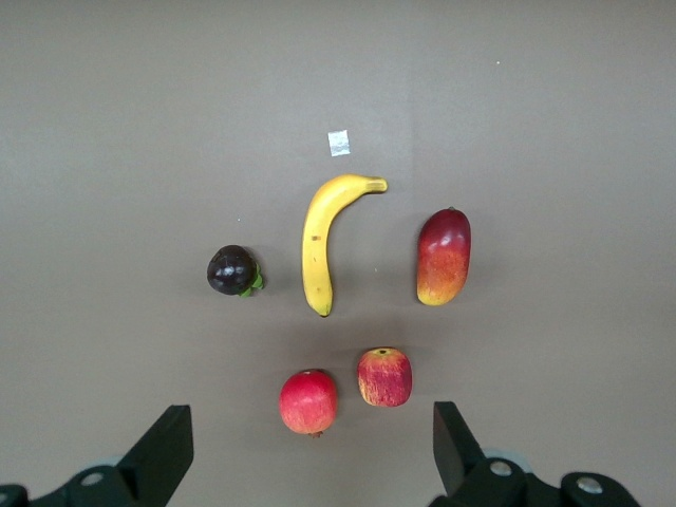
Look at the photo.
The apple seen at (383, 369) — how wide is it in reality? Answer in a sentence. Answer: I'd say 6.7 cm.
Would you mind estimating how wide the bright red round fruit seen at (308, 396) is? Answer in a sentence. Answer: It's about 7.2 cm across.
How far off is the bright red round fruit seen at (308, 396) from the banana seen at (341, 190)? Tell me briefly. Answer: About 25.7 cm.
